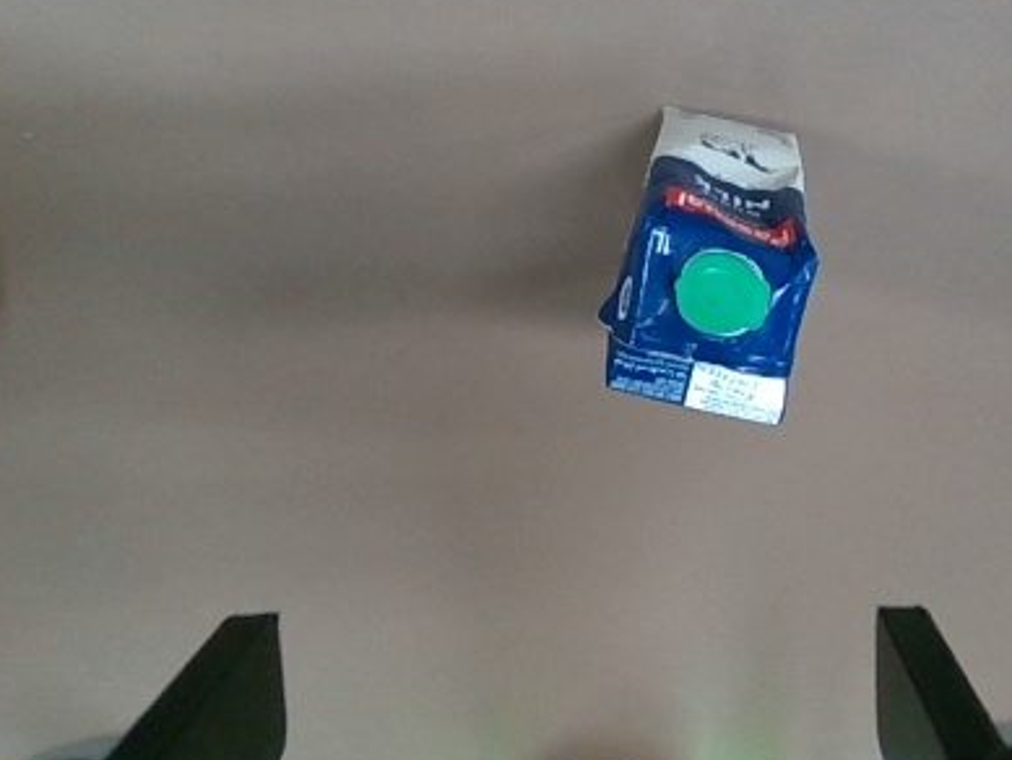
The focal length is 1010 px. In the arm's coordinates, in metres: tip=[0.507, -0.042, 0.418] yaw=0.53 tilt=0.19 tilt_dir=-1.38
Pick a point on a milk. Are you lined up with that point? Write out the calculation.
Milk: pixel (711, 295)
Going straight down, the gripper lands at: (648, 237)
Gap right in the picture ≈ 0.024 m
Gap up in the picture ≈ -0.019 m
Picture right, in the arm's axes = (cos(yaw), sin(yaw)) = (cos(0.53), sin(0.53)) = (0.863, 0.506)
Picture up, in the arm's axes = (-sin(yaw), cos(yaw)) = (-0.506, 0.863)
Move = gap right × picture right + gap up × picture up = 0.024 × (0.863, 0.506) + (-0.019) × (-0.506, 0.863) = (0.030, -0.004) m
Goal = tip + move = (0.507, -0.042) + (0.030, -0.004) = (0.537, -0.046) m
Length of the move = √(0.030² + (-0.004)²) = 0.030 m
Lined up (within 0.02 m)? 0.030 ≥ 0.02, so no
